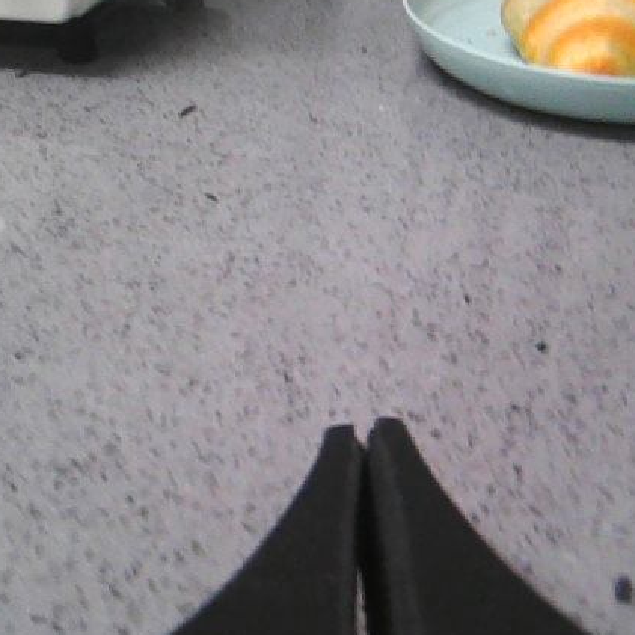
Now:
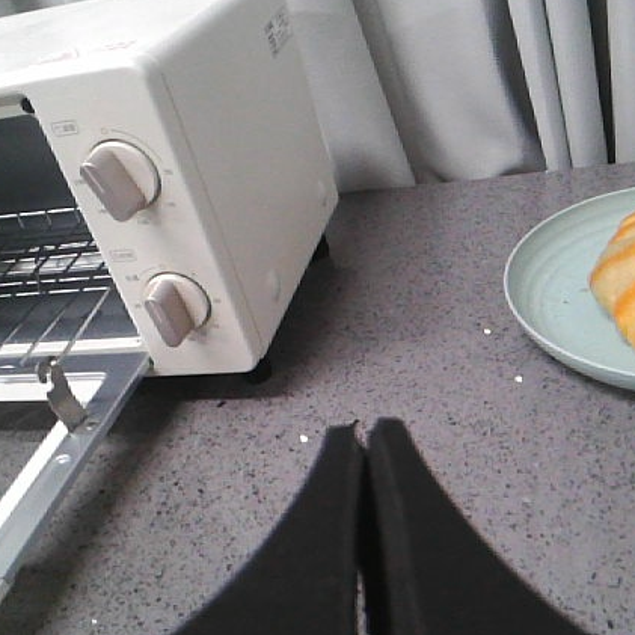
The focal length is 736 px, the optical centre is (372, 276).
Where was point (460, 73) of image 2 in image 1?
out of view
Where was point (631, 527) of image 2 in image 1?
[507, 220]
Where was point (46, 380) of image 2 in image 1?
out of view
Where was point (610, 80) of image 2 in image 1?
out of view
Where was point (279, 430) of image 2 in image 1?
[91, 104]
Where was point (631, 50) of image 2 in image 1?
out of view
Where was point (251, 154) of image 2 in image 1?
out of view
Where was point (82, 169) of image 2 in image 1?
out of view
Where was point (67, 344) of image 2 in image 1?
out of view
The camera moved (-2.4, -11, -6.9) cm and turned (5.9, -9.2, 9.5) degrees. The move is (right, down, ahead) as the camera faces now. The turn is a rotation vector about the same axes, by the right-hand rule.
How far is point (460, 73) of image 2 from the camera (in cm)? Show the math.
In image 1: out of view, so can't triangulate
Depth ~ 61.0 cm
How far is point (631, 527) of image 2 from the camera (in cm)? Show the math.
In image 1: (507, 220)
Lens distortion: small
Corrected for the turn = (507, 220) rotated by (-5.9, 9.2, -9.5) degrees = (627, 263)
Disparity in y = 263 - 527 = -264 px
Pixels from centre = 263 - 276 = -13 px
Depth = (focal length * move down - pixels from centre * move ahead) / disparity = (736 * (-11) - (-13) * (-6.9)) / (-264) = (-8096 - 89.7) / (-264) = -8185.7 / (-264) = 31.0 cm
